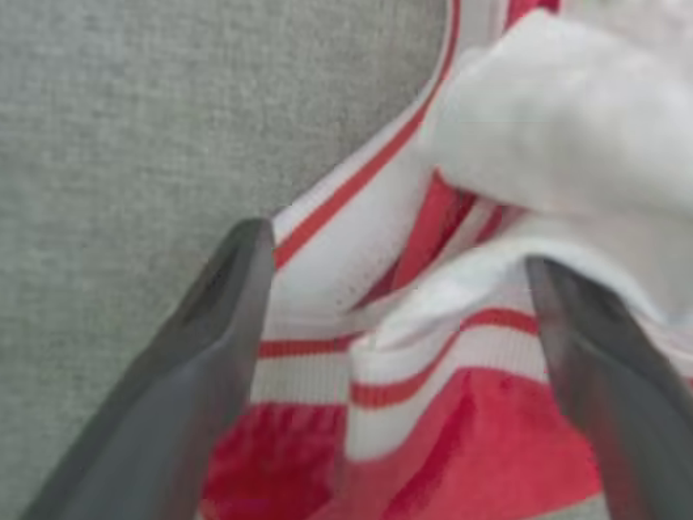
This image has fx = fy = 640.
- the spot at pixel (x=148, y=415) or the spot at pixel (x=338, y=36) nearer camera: the spot at pixel (x=148, y=415)
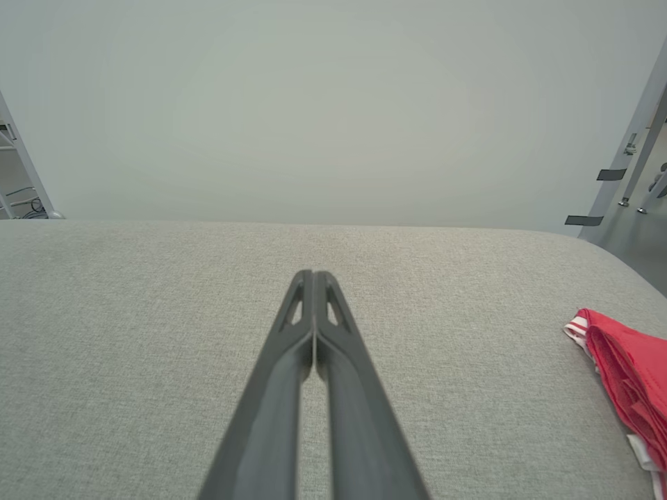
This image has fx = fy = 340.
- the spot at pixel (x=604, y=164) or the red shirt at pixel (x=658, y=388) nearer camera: the red shirt at pixel (x=658, y=388)
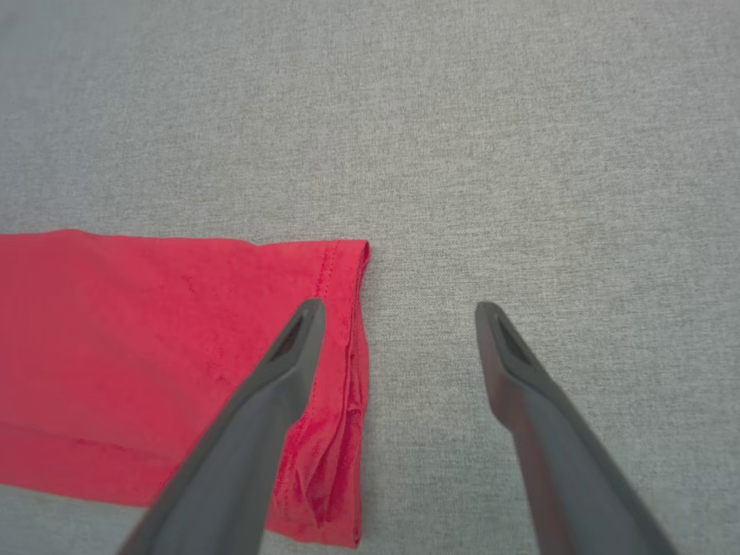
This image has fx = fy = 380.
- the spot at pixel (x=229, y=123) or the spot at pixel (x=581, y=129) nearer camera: the spot at pixel (x=581, y=129)
